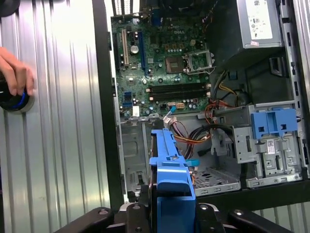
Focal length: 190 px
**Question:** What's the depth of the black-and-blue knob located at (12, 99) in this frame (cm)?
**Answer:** Roughly 39.7 centimeters from the viewpoint.

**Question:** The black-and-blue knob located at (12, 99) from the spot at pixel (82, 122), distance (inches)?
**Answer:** Estimated: 5.8 inches.

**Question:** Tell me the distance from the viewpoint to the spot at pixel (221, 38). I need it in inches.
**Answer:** About 16.4 inches.

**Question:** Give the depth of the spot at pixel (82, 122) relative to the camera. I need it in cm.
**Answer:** That's 45.8 centimeters.

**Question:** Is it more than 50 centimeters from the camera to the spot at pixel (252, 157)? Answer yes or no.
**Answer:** no

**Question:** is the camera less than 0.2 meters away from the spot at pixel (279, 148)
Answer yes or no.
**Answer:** no

